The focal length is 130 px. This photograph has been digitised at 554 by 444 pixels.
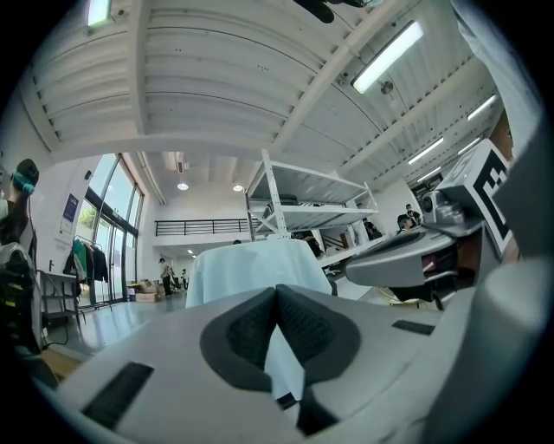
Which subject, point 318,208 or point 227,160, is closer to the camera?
point 318,208

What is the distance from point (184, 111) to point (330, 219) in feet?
7.342

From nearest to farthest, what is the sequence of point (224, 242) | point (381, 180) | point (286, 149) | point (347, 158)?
point (286, 149) → point (347, 158) → point (381, 180) → point (224, 242)

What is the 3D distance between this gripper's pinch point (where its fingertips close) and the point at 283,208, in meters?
0.801

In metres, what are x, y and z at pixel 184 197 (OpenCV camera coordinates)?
(-4.738, -1.109, 6.014)

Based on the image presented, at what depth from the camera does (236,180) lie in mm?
6965

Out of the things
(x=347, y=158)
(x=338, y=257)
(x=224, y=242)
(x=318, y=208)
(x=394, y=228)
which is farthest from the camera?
(x=224, y=242)

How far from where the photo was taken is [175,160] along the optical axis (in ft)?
13.483

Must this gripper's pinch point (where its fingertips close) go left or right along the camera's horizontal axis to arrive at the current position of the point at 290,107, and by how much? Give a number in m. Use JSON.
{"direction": "right", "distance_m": 0.194}

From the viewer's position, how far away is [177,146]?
135.2 cm

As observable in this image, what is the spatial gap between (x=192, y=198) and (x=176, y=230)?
72.97 inches

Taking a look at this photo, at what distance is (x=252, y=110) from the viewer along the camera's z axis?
4.630 ft

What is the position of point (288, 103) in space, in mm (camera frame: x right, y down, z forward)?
(174, -1518, 1400)

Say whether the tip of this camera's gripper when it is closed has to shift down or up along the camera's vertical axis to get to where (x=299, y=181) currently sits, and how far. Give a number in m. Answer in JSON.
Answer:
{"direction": "up", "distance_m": 0.456}

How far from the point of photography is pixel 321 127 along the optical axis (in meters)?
1.836

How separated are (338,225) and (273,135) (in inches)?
69.09

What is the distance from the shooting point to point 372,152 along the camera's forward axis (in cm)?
223.1

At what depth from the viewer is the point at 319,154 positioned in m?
2.462

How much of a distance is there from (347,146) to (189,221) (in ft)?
22.822

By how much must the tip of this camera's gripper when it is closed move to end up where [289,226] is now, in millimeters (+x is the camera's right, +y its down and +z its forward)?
(144, 36, 1303)

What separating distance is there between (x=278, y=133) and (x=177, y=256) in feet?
24.348

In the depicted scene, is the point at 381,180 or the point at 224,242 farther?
the point at 224,242

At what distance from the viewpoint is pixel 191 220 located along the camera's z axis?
584.8cm

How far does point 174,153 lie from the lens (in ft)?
12.405

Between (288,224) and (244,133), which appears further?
(244,133)

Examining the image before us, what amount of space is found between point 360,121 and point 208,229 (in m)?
7.017

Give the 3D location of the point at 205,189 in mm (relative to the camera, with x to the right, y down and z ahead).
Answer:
(-3825, -1589, 6594)
